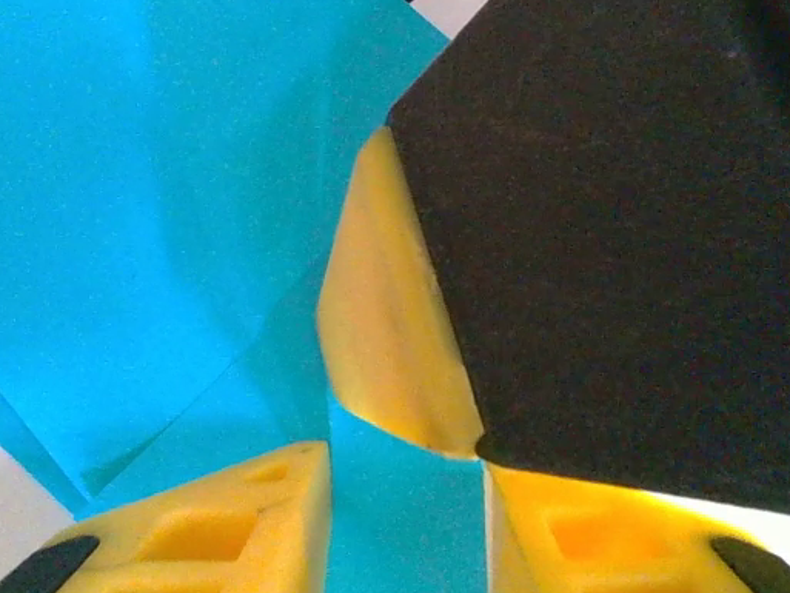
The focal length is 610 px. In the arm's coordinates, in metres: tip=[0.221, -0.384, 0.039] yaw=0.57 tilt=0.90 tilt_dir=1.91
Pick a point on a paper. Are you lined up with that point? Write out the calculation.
Paper: at (133, 157)
Going straight down, the gripper lands at: (400, 474)
Offset right in the image ≈ -0.051 m
Offset up in the image ≈ 0.065 m
Image right, in the arm's axes = (cos(yaw), sin(yaw)) = (cos(0.57), sin(0.57)) = (0.842, 0.540)
Image up, in the arm's axes = (-sin(yaw), cos(yaw)) = (-0.540, 0.842)
Move = offset right × image right + offset up × image up = -0.051 × (0.842, 0.540) + 0.065 × (-0.540, 0.842) = (-0.078, 0.027) m
New position = tip + move = (0.221, -0.384) + (-0.078, 0.027) = (0.143, -0.357) m
Length of the move = √((-0.078)² + 0.027²) = 0.083 m
Lined up (within 0.02 m)? 0.083 ≥ 0.02, so no
